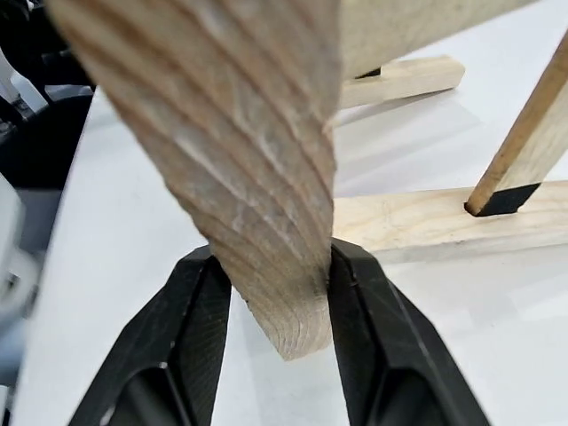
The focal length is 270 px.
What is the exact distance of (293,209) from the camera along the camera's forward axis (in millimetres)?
62

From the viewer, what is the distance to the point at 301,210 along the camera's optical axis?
0.205ft

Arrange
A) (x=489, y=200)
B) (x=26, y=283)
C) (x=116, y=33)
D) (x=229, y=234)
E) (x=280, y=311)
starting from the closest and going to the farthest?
(x=116, y=33) < (x=229, y=234) < (x=280, y=311) < (x=489, y=200) < (x=26, y=283)

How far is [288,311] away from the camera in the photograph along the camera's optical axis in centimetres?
8.7

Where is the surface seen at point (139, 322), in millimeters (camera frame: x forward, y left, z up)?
(60, 31, -21)

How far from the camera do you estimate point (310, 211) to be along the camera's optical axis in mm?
63

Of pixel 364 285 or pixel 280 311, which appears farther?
pixel 280 311

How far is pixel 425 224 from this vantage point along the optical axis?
0.153 m

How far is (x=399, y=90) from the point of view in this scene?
0.882 feet

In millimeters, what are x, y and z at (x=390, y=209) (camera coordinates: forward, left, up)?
(162, -66, 13)

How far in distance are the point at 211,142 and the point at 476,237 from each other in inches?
6.08

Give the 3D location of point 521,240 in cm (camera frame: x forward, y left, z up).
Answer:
(15.6, -13.9, -0.6)

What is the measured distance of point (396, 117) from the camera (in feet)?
0.918

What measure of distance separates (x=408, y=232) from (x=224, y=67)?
13.5 centimetres

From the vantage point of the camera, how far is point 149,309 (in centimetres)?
6.1

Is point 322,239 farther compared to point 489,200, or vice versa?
point 489,200

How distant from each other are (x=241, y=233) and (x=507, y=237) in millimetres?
161

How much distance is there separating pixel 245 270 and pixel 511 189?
145 millimetres

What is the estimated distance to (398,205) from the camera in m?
0.162

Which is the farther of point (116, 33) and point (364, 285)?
point (364, 285)

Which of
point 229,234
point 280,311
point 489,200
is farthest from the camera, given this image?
point 489,200
